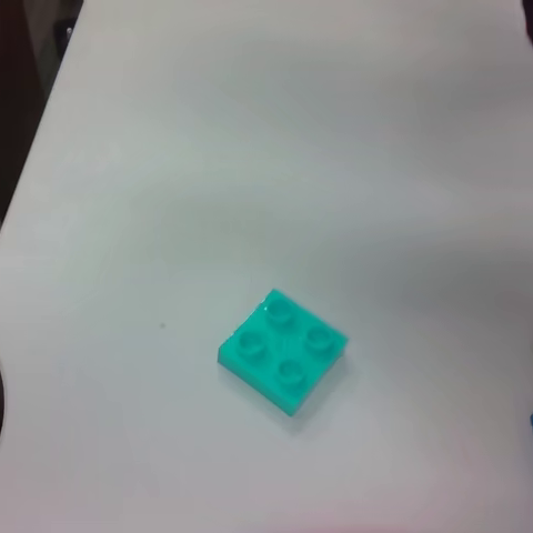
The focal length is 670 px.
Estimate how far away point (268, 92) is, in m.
0.29
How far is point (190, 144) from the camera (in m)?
0.28
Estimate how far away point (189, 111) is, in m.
0.29
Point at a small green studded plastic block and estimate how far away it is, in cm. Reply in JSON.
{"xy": [281, 350], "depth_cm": 21.7}
